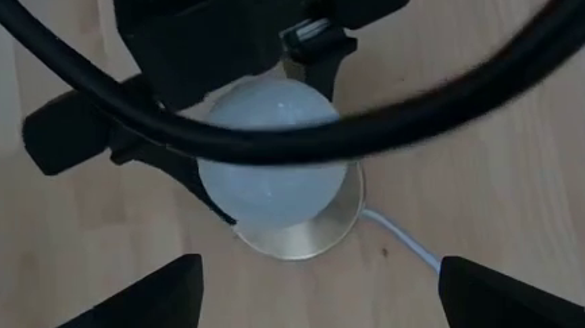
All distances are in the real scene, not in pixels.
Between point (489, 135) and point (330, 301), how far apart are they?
0.497ft

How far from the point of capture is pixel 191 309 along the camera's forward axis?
9.4cm

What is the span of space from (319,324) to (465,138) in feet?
0.520

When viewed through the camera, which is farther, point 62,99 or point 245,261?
point 245,261

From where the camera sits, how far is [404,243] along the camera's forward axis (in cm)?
29.2

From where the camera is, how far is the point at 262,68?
0.541 ft

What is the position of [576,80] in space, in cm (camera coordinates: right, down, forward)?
(17.6, -5.1, 28.2)

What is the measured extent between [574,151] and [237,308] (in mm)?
244

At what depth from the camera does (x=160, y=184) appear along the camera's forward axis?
0.333m

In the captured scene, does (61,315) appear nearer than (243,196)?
No

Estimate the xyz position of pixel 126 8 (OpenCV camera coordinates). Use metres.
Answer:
(-0.055, -0.051, 0.146)

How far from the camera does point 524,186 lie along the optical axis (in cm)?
28.1

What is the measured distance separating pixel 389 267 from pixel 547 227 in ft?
0.328

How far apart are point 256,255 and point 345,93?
0.130 m

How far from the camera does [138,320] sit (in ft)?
0.226

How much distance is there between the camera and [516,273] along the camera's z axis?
0.910 ft

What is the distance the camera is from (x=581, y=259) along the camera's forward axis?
271mm

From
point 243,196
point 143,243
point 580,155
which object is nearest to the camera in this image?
point 243,196

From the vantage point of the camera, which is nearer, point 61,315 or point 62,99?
point 62,99

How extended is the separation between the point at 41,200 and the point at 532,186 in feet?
1.205

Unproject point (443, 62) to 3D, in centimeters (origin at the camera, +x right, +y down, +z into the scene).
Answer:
(9.9, -6.6, 29.9)

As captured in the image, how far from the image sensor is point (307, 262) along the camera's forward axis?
0.998 ft

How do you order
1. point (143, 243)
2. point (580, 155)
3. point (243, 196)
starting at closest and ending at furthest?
point (243, 196)
point (580, 155)
point (143, 243)
